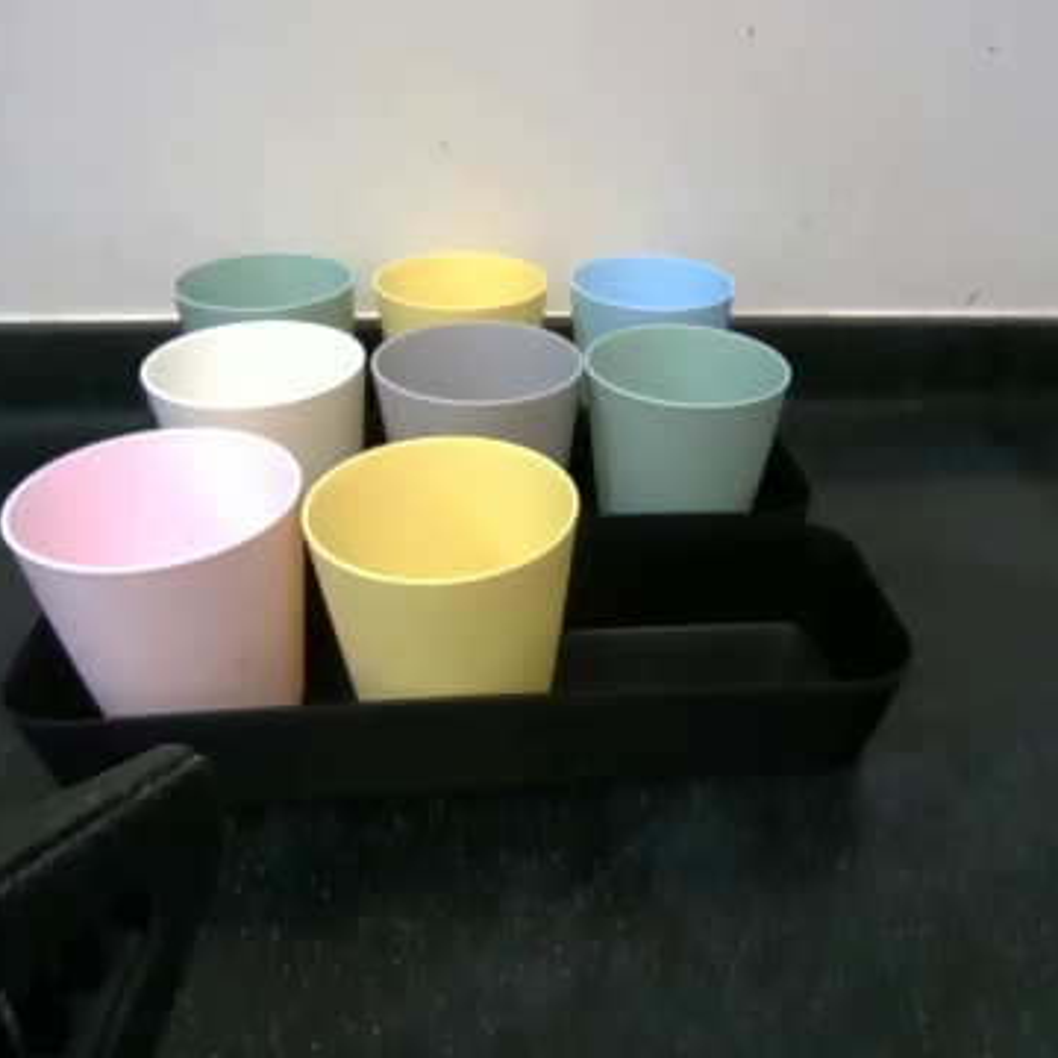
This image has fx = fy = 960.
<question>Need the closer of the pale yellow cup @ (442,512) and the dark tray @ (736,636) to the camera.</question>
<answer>the pale yellow cup</answer>
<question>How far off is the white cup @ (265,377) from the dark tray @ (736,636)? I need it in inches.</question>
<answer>7.9 inches</answer>
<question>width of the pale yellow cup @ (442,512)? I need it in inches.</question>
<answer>2.6 inches</answer>
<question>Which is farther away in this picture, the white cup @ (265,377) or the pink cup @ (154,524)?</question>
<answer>the white cup</answer>
